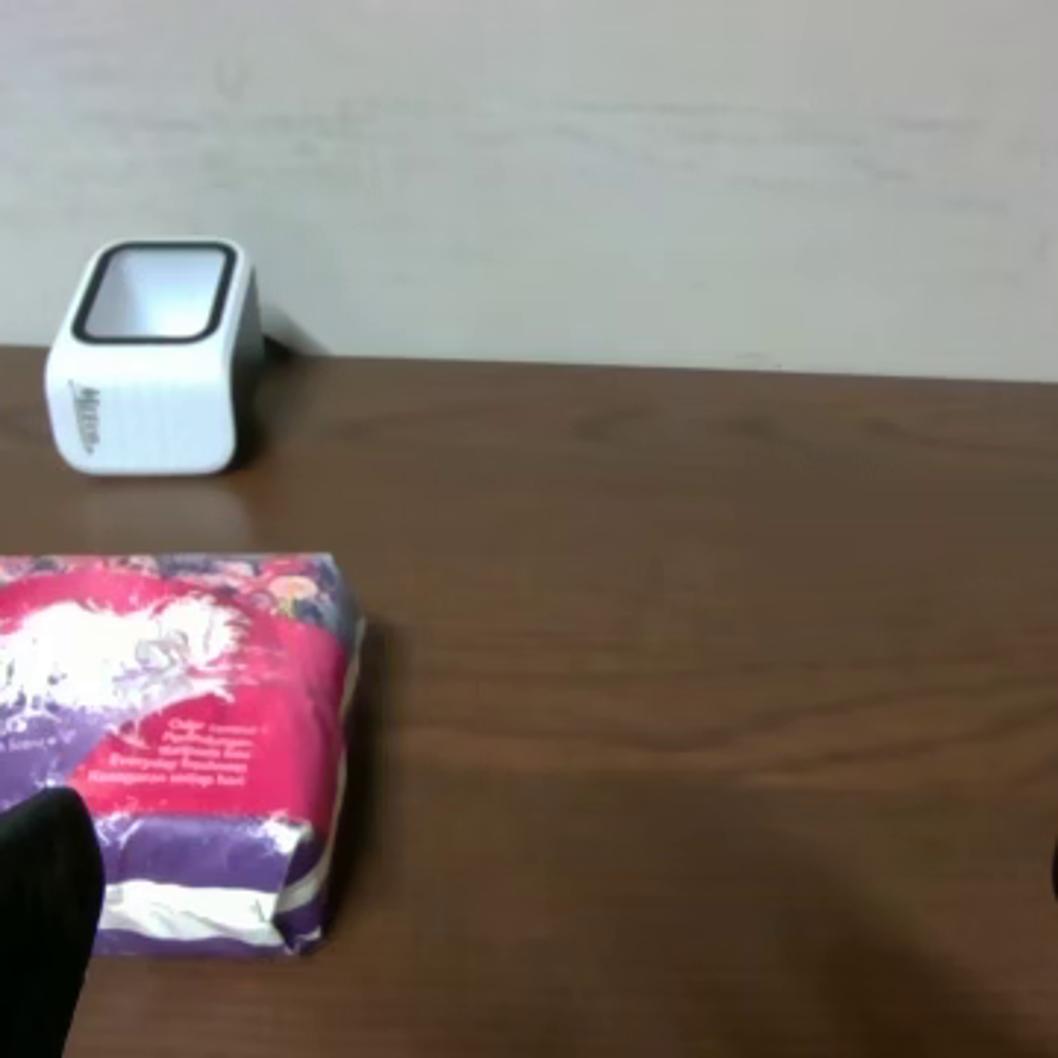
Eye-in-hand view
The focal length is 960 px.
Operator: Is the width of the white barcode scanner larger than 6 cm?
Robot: yes
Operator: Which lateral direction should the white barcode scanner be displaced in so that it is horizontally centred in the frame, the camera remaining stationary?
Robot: right
